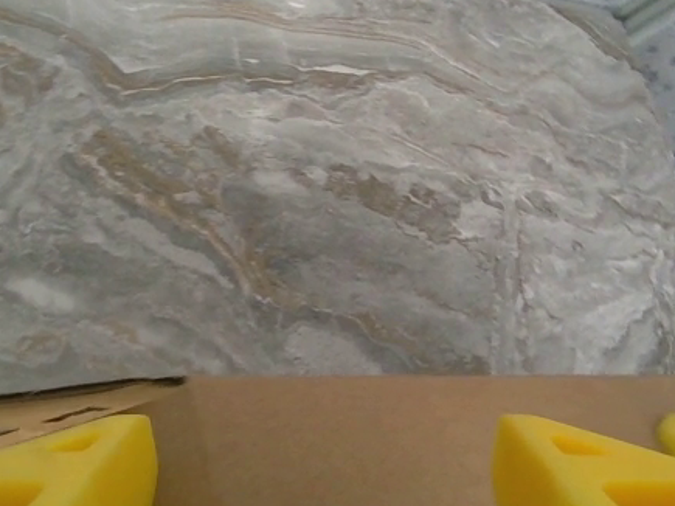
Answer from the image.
I need the actual distance from point (148,371) to point (629,61), not the on-screen one. (Unit: inches) -> 25.7in
In terms of distance to the camera, which is greater: point (382,6) or point (308,329)? -> point (382,6)
Which one is less deep in the scene, point (182,314) or point (647,460)? -> point (647,460)
Quick one: depth of point (148,371) (inches)? -> 12.3in
